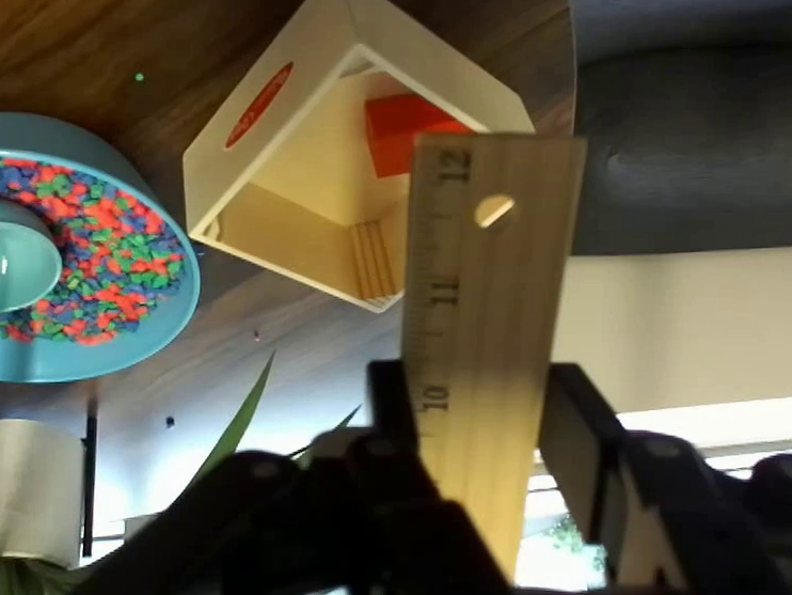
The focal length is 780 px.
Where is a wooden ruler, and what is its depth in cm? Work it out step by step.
Position in the image: (494, 294)
Edge pixels: (402, 337), (551, 359)
Apparent span = sqrt((551 - 402)^2 + (359 - 337)^2) = 151 px
Actual span: about 3.0 cm
Distance = focal length * actual span / apparent span = 780 * 3.0 / 151 = 15.5 cm
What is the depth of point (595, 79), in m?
1.18
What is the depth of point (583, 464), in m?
0.14
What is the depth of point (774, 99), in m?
1.18
